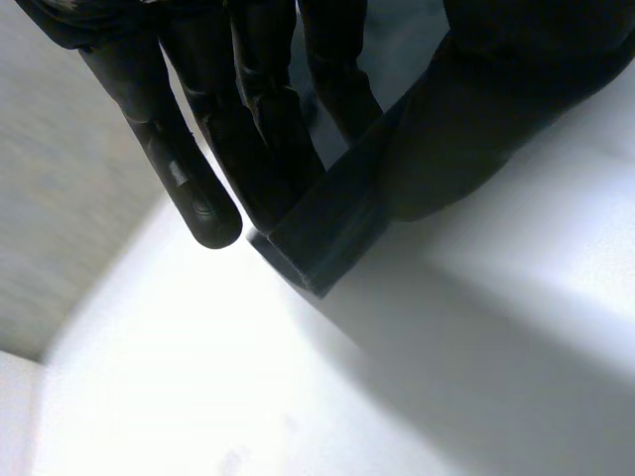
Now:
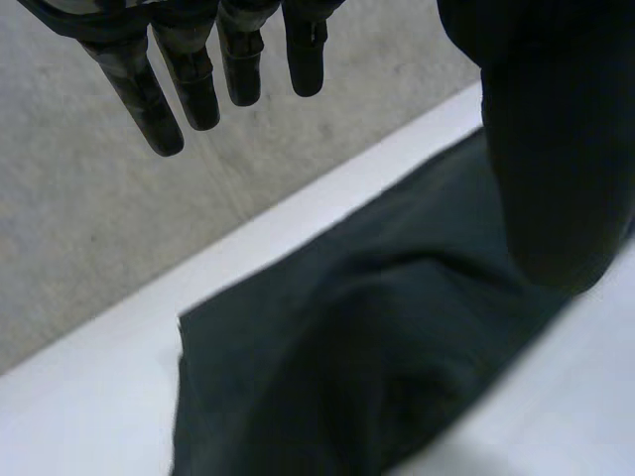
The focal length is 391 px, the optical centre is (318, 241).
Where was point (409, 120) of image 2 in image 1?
out of view
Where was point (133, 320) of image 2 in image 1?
[172, 221]
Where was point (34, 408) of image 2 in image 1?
[132, 293]
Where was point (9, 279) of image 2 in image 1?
[69, 220]
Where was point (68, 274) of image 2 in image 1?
[109, 204]
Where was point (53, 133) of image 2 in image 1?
[43, 92]
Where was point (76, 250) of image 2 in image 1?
[106, 183]
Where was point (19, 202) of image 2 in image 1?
[47, 159]
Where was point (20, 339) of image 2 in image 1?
[98, 261]
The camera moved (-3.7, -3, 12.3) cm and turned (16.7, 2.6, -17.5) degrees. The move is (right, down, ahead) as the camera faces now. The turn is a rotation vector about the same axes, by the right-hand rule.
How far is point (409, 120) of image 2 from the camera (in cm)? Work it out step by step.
In image 1: out of view, so can't triangulate
Depth ≈ 80.0 cm
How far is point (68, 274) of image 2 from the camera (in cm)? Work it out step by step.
In image 1: (109, 204)
Lens distortion: small
With the camera's turn undone = (109, 204) rotated by (-16.7, -2.6, 17.5) degrees = (92, 252)
Disparity in x = 92 - 68 = 24 px
Pixels from centre = 92 - 318 = -226 px
Depth = (focal length · move right - pixels from centre · move ahead) / disparity = (391 · (-3.7) - (-226) · 12.3) / 24 = (-1446.7 - (-2779.8)) / 24 = 1333.1 / 24 = 55.5 cm
